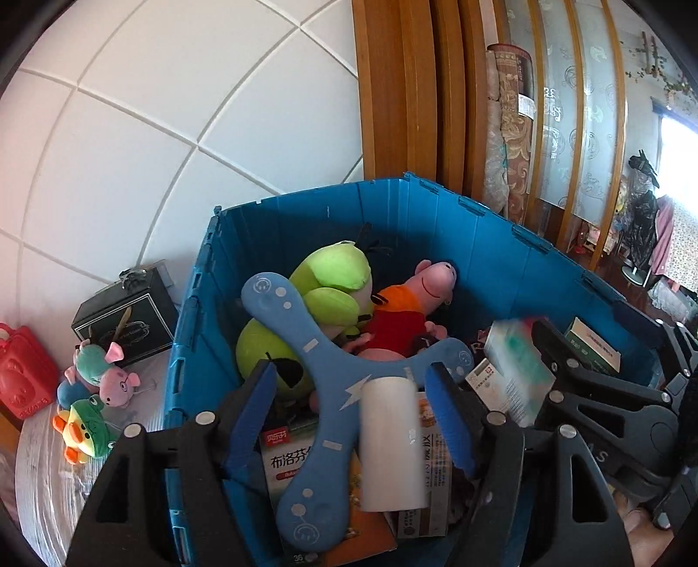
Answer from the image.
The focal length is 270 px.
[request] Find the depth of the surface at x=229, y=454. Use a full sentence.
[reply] The camera is separated from the surface at x=229, y=454 by 2.6 in.
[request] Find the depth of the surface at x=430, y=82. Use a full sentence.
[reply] The camera is separated from the surface at x=430, y=82 by 20.9 in.
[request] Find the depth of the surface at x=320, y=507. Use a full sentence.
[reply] The camera is separated from the surface at x=320, y=507 by 5.8 in.
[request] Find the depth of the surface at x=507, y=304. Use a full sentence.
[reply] The camera is separated from the surface at x=507, y=304 by 12.7 in.
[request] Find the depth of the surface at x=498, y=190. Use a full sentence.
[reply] The camera is separated from the surface at x=498, y=190 by 32.5 in.
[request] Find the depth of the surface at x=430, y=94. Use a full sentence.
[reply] The camera is separated from the surface at x=430, y=94 by 21.8 in.
